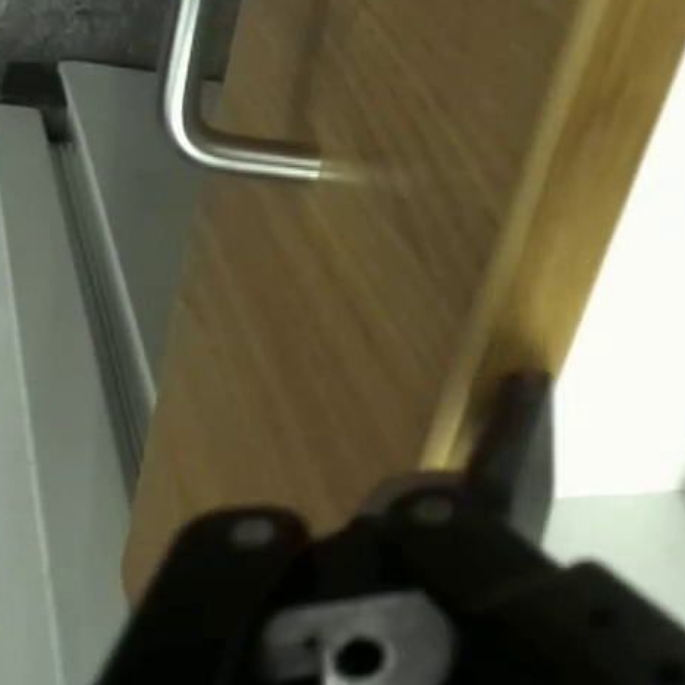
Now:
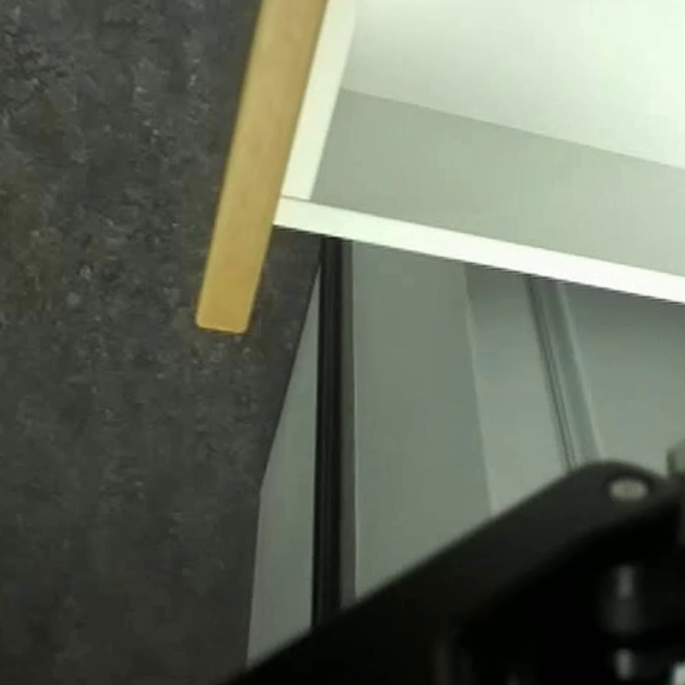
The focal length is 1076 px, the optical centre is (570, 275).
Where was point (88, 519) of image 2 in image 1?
out of view
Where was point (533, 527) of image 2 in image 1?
on the gripper
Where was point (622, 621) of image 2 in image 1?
on the gripper
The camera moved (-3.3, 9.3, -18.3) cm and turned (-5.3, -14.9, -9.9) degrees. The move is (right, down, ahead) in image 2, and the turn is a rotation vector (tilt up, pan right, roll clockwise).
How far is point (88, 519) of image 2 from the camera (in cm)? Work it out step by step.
Match in image 1: out of view, so can't triangulate
Depth by eye ≈ 169.2 cm
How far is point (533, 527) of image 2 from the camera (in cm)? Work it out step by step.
Match in image 1: it moves with the camera, so can't triangulate
Depth by eye ≈ 11.4 cm
